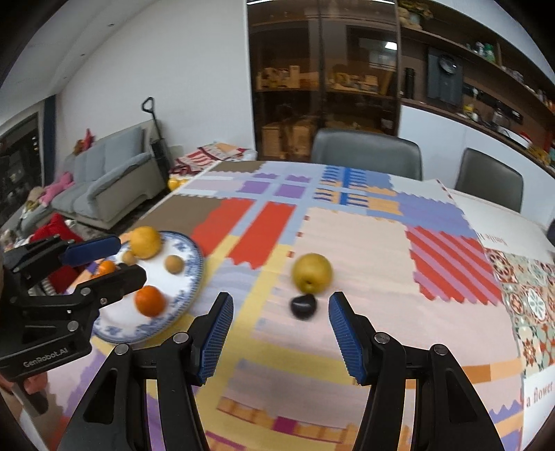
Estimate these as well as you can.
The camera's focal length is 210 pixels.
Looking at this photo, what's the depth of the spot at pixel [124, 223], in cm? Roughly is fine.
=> It's 166 centimeters away.
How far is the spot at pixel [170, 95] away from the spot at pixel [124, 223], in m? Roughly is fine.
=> About 1.27 meters, straight-line.
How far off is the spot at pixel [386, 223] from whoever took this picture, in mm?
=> Estimated at 355 millimeters.
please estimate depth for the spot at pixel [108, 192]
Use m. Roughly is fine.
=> It's roughly 1.28 meters from the lens.
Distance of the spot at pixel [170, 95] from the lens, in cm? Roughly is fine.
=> I'd estimate 140 centimeters.
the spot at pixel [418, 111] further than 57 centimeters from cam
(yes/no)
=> Yes.
